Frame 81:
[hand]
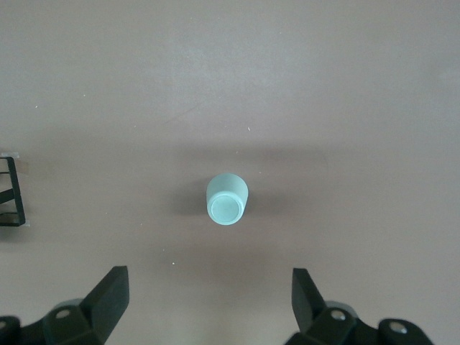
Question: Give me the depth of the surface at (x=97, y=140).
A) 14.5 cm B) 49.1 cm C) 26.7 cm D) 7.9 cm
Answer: B)

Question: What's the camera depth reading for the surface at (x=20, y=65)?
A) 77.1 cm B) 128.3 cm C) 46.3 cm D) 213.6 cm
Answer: C)

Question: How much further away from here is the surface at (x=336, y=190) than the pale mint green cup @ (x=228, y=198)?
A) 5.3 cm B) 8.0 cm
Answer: B)

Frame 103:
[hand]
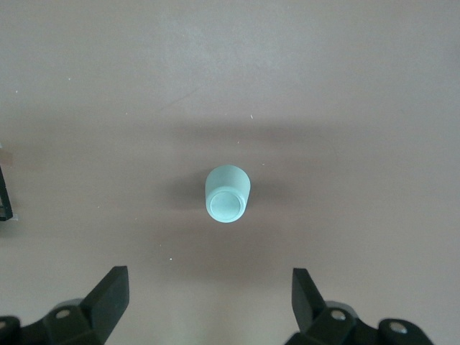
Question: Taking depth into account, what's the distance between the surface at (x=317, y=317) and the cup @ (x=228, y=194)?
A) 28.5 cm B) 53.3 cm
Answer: A)

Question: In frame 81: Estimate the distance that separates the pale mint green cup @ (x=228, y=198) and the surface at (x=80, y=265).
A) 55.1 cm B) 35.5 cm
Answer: B)

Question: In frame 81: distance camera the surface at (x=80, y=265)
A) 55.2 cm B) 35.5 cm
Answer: A)

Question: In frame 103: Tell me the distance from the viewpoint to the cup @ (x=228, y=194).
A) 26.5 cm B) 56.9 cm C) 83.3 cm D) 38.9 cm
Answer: D)

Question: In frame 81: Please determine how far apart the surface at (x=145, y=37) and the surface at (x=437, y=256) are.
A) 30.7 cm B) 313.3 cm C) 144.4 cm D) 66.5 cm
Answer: D)

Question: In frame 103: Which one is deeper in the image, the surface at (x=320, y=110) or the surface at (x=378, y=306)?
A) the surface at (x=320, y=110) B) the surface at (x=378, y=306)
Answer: B)

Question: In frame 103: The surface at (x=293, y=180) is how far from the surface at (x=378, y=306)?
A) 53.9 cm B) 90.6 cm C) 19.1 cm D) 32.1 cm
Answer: D)

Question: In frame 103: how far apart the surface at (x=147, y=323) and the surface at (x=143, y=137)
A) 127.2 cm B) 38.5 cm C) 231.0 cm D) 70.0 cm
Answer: B)

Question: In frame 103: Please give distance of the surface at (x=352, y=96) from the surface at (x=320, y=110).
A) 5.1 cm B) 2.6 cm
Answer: A)

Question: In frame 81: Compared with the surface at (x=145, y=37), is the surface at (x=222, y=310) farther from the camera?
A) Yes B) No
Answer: A)

